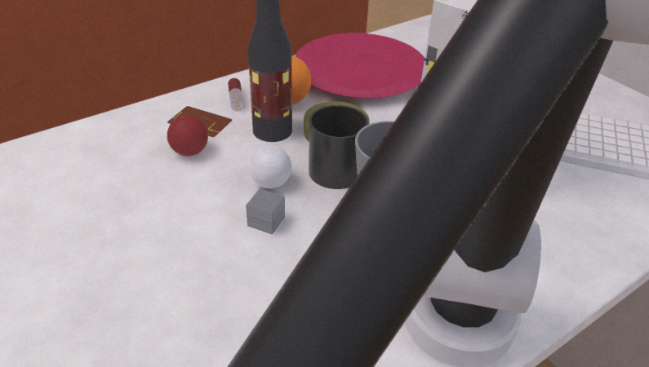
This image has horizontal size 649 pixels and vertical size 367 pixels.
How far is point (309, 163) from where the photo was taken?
2.538 feet

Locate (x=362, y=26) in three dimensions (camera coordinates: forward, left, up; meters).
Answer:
(1.553, -0.104, 0.425)

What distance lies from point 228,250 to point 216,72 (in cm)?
77.4

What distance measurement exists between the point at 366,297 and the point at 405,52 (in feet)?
2.693

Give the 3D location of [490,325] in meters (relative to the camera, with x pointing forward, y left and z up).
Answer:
(0.562, -0.163, -0.140)

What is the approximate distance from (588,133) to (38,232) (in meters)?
0.774

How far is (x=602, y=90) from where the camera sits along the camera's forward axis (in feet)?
3.244

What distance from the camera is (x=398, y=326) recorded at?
30.6cm

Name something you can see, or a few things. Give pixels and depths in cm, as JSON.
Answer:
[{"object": "battery", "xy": [235, 95], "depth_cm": 90.5}, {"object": "ball", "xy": [269, 166], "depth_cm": 72.7}, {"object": "plate", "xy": [362, 64], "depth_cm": 102.8}]

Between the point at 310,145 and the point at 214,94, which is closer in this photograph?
the point at 310,145

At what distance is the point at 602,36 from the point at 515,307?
27.6 centimetres

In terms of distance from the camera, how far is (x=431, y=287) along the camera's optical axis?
51.8 cm

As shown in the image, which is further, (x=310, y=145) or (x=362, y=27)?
(x=362, y=27)

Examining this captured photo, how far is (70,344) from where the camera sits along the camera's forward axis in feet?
1.874

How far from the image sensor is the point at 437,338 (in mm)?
552

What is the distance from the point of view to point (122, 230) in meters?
0.697

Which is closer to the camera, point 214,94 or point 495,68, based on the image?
point 495,68

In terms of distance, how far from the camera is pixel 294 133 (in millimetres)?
865
